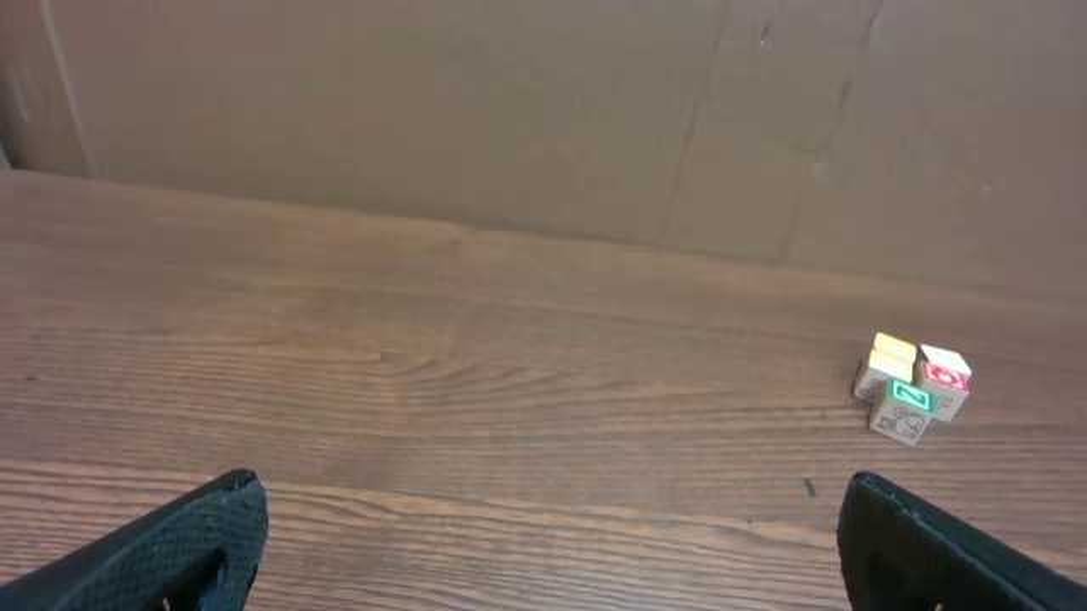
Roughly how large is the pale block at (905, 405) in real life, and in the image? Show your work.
True span ≈ 3.8 cm
Edges: (892, 436), (914, 387)
Span in the image = √((914 - 892)² + (436 - 387)²) = 54 px
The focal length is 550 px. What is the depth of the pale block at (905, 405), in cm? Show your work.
Depth = focal length · true span / span in the image = 550 · 3.8 / 54 = 38.7 cm
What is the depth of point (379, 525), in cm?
27.3
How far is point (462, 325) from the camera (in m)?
0.435
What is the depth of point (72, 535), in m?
0.247
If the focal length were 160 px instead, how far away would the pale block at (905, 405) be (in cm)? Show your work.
Depth = focal length · true span / span in the image = 160 · 3.8 / 54 = 11.3 cm
